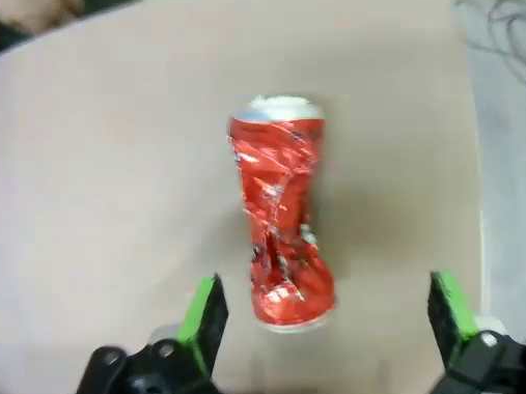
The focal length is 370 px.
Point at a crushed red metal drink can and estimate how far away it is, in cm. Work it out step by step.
Location: (277, 131)
Edge pixels: (274, 95), (289, 330)
Size in pixels = √((289 − 274)² + (330 − 95)²) = 235 px
Actual size ≈ 12.6 cm
Distance from the camera = focal length × actual size ÷ size in pixels = 370 × 12.6 ÷ 235 = 19.8 cm
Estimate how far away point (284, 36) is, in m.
0.224
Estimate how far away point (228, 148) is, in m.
0.230
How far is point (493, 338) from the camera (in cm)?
9.3
